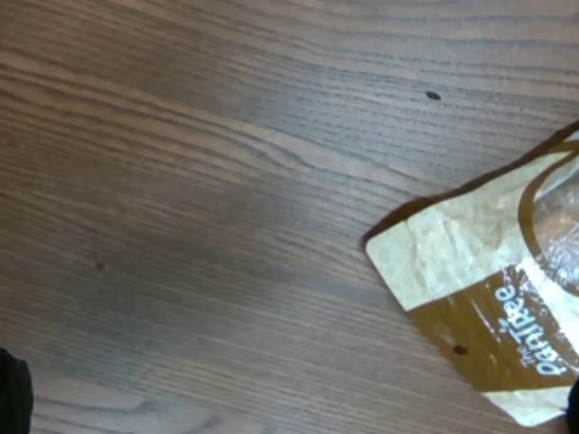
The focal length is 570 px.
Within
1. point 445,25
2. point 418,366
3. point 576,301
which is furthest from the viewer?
point 418,366

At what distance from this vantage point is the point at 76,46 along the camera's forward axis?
0.295m

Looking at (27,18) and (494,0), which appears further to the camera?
(494,0)

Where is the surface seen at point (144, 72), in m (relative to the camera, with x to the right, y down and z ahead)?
(-0.077, -0.077, 0.300)

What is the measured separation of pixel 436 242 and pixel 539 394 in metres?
0.100

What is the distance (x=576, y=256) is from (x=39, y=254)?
28.0 cm

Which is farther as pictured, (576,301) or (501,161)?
(501,161)

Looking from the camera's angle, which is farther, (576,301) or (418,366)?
(418,366)

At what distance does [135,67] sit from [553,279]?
0.791ft

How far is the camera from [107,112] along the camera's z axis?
30.1cm

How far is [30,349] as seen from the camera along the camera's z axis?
1.036ft

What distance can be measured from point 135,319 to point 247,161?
0.107 metres

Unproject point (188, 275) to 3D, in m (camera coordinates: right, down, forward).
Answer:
(-0.056, 0.032, 0.317)

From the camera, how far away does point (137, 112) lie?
11.92 inches

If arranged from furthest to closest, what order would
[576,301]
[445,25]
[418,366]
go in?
[418,366] → [445,25] → [576,301]

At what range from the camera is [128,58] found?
298mm

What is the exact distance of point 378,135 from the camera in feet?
1.036

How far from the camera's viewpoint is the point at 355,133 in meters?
0.314

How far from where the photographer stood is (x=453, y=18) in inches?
12.24

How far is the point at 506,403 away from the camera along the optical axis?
32.8cm

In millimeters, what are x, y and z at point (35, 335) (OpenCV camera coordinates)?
(-138, 64, 315)

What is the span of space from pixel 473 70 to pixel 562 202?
0.088 meters

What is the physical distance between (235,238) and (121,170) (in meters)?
0.072
